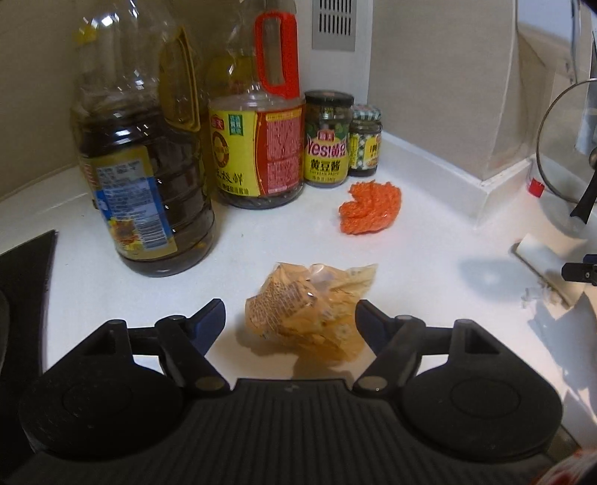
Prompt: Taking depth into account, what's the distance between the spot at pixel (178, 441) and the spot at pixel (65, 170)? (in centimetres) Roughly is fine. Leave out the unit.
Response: 47

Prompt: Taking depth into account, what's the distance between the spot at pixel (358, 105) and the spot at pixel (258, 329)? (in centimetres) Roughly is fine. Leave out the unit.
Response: 34

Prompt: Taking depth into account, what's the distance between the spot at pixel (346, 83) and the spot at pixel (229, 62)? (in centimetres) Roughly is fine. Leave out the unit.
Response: 21

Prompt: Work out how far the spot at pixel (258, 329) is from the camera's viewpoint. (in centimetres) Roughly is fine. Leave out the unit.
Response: 17

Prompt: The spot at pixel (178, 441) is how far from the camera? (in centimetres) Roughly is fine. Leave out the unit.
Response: 4

